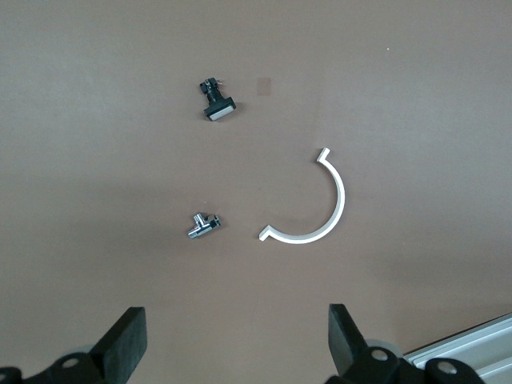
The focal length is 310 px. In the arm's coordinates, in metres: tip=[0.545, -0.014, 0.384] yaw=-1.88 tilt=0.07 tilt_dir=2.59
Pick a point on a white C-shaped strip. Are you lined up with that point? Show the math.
White C-shaped strip: pixel (292, 239)
Going straight down, the gripper lands at: (256, 195)
Gap right in the picture ~ 0.063 m
Gap up in the picture ~ -0.080 m
Picture right, in the arm's axes = (cos(yaw), sin(yaw)) = (cos(-1.88), sin(-1.88)) = (-0.304, -0.953)
Picture up, in the arm's axes = (-sin(yaw), cos(yaw)) = (0.953, -0.304)
Move = gap right * picture right + gap up * picture up = 0.063 * (-0.304, -0.953) + (-0.080) * (0.953, -0.304) = (-0.095, -0.036) m
Goal = tip + move = (0.545, -0.014) + (-0.095, -0.036) = (0.450, -0.050) m
Length of the move = sqrt((-0.095)**2 + (-0.036)**2) = 0.102 m
Lined up (within 0.02 m)? 0.102 >= 0.02, so no
